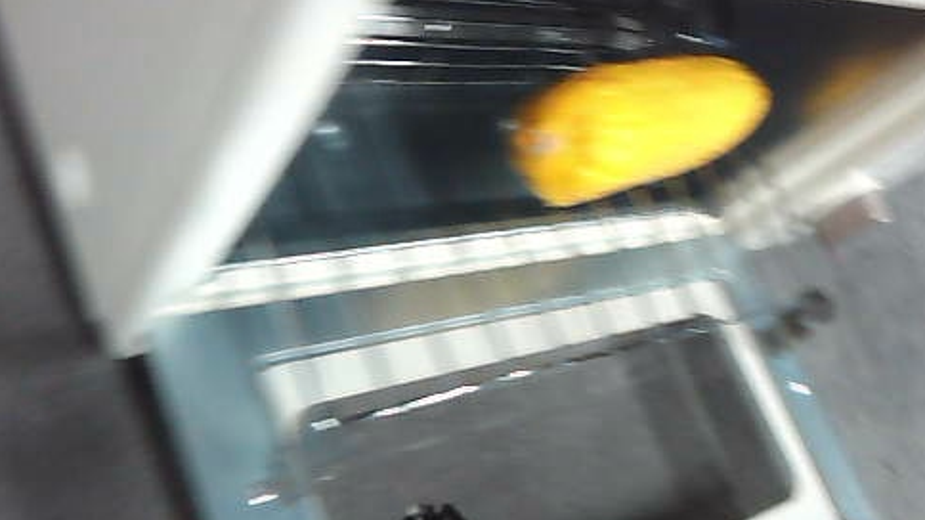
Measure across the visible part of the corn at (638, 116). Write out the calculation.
True size: about 4.6 cm
Endpoints: (623, 63), (657, 181)
Apparent size = sqrt((657 - 623)^2 + (181 - 63)^2) = 123 px
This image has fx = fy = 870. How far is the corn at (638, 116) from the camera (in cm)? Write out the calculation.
Depth = focal length * true size / apparent size = 870 * 4.6 / 123 = 32.5 cm
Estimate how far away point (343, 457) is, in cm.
31.6
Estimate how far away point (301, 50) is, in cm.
14.3
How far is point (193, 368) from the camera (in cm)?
28.8
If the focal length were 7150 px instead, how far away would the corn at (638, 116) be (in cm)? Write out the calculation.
Depth = focal length * true size / apparent size = 7150 * 4.6 / 123 = 267.4 cm
